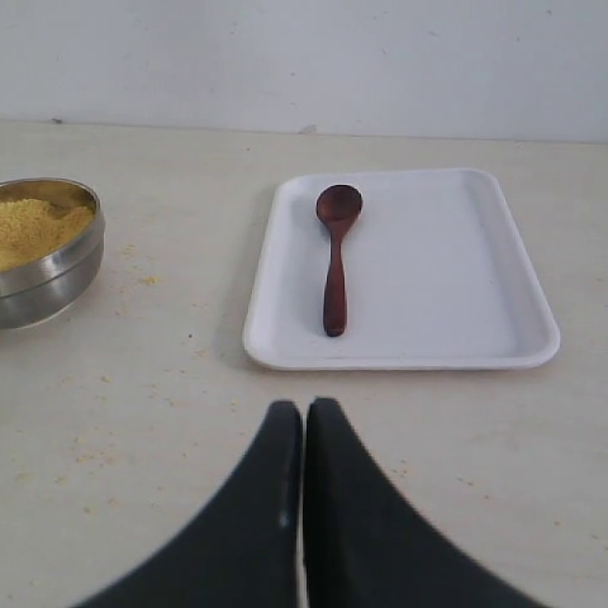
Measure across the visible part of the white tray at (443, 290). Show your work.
Real span ~ 19.7 cm
Opposite edges: (258, 271), (532, 267)
Span in pixels = sqrt((532 - 258)**2 + (271 - 267)**2) = 274 px
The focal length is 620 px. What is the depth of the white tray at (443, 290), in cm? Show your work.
Depth = focal length * real span / span in pixels = 620 * 19.7 / 274 = 44.6 cm
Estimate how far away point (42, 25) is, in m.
0.693
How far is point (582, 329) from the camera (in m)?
0.400
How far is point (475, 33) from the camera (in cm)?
58.7
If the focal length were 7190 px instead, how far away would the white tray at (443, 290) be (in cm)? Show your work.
Depth = focal length * real span / span in pixels = 7190 * 19.7 / 274 = 516.9 cm
